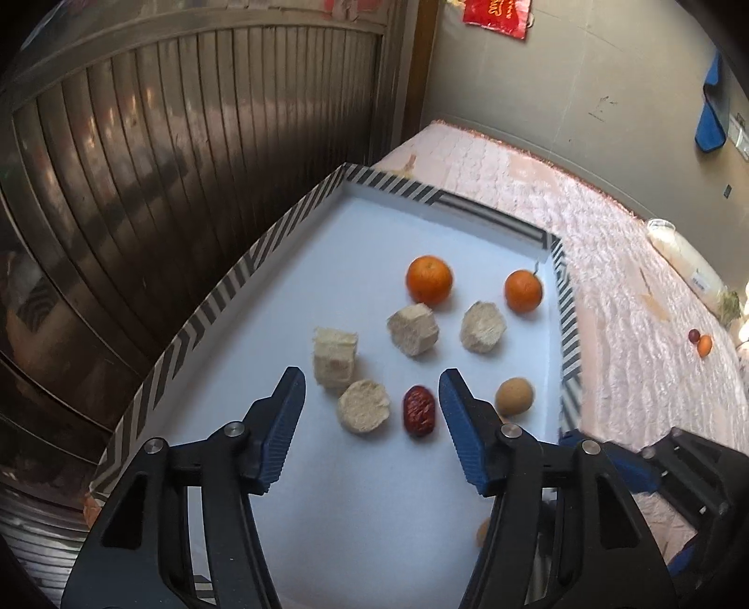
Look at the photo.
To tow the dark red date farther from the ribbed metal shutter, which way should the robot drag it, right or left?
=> Right.
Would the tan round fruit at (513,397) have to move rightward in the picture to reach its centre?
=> No.
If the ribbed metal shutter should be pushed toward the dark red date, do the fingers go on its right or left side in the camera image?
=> Left.
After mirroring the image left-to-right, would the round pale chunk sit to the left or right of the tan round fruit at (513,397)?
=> Right.
